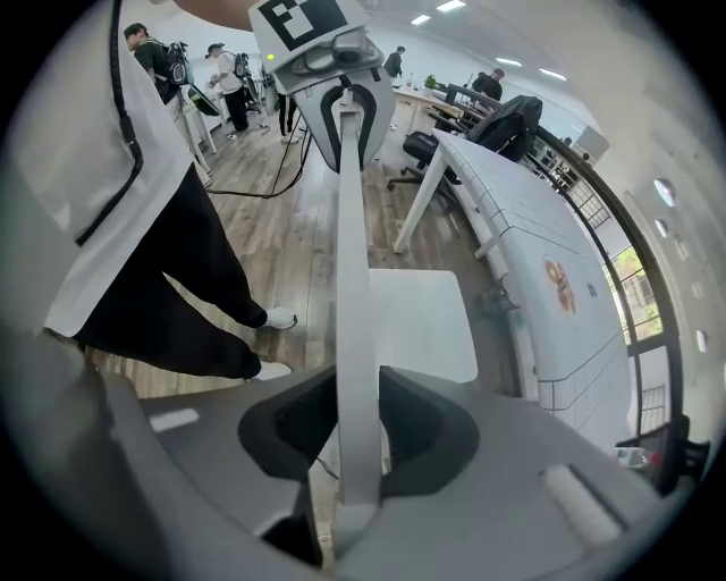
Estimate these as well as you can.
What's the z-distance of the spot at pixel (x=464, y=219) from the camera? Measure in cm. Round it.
144 cm
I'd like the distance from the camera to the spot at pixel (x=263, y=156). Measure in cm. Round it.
154 cm
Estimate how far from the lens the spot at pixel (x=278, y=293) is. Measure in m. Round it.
0.93 m
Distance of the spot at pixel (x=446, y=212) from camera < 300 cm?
yep
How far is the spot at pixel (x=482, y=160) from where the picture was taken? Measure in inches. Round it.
17 in
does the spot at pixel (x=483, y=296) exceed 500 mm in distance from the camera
yep
